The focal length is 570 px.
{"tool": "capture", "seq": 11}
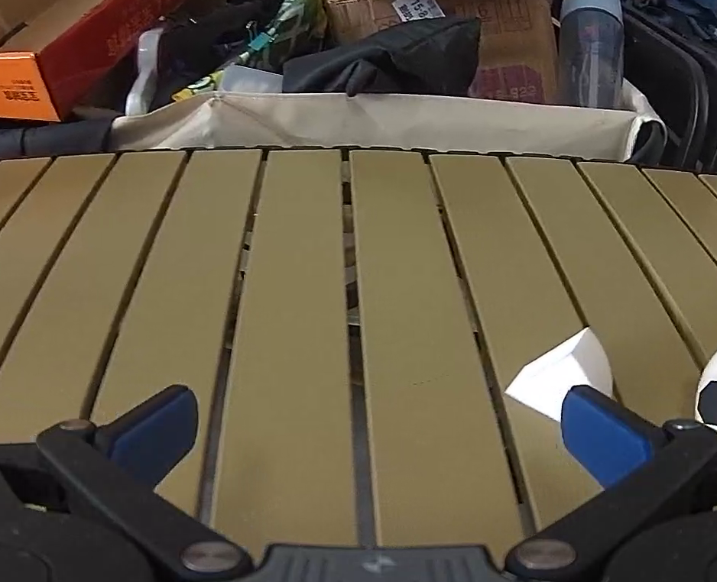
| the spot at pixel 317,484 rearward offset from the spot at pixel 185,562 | 0.15m |
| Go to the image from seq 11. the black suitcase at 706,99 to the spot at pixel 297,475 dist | 0.44m |
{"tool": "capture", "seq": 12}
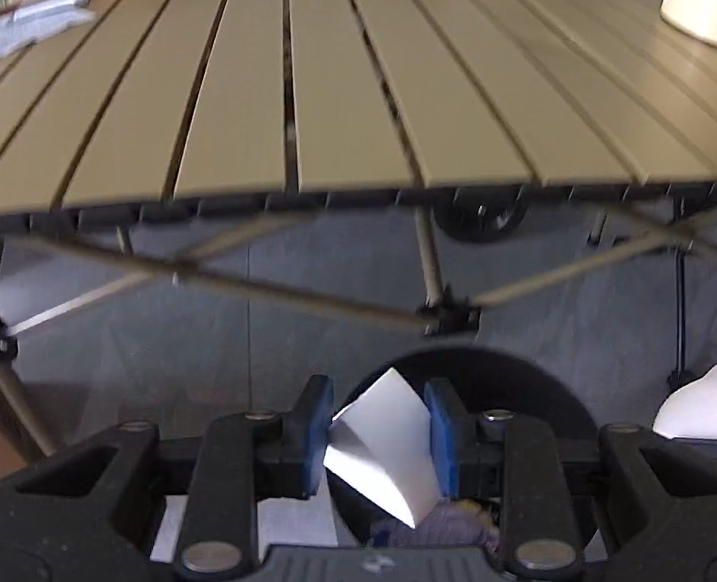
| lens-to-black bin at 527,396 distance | 0.49m |
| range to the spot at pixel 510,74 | 0.36m |
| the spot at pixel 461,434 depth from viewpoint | 0.11m |
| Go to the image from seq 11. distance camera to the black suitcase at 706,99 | 0.40m |
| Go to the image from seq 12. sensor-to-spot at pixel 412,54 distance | 0.38m |
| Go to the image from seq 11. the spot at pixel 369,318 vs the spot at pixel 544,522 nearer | the spot at pixel 544,522 |
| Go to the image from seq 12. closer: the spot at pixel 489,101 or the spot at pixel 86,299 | the spot at pixel 489,101 |
